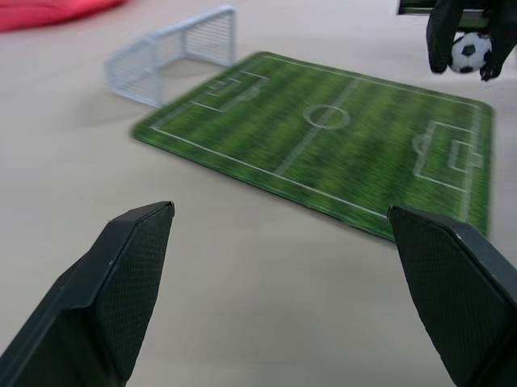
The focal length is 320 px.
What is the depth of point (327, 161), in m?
0.205
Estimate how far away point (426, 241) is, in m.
0.081
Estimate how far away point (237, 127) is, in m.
0.234
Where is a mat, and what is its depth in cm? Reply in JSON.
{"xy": [323, 137], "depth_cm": 22.6}
